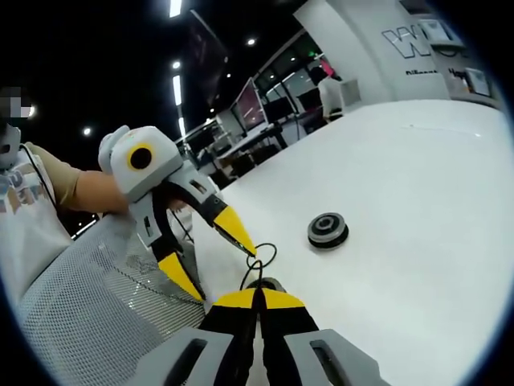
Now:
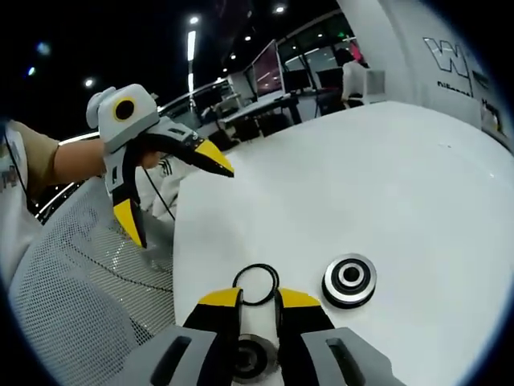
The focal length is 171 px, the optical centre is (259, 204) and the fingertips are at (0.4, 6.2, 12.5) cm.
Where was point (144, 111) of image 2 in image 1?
[163, 158]
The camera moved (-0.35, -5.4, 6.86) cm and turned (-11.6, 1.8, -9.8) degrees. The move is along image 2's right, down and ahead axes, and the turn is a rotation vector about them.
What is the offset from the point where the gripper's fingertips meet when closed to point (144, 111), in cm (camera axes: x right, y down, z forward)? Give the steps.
In image 1: (163, 158)
Lens distortion: too large to triangulate
Depth ≈ 13.7 cm
Right of the camera ≈ -12.8 cm
Down from the camera ≈ -10.4 cm
From the fingertips = (right, down, depth) - fingertips = (-12.8, -10.4, 13.7) - (0.4, 6.2, 12.5) = (-13.2, -16.6, 1.2) cm
Is that point where the fingertips would close? no
